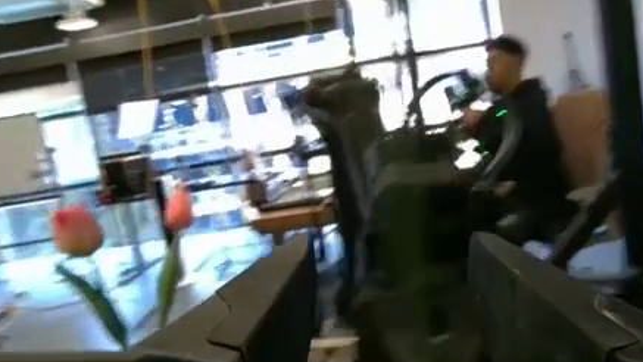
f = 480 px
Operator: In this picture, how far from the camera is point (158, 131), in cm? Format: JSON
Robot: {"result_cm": 436.7}
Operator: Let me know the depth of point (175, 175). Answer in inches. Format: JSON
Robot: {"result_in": 172.0}
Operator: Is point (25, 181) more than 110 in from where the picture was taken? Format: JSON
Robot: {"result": true}
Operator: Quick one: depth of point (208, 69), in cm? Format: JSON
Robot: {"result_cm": 437.5}
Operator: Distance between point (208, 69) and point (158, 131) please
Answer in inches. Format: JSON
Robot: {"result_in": 28.2}
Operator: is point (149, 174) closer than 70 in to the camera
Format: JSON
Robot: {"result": false}
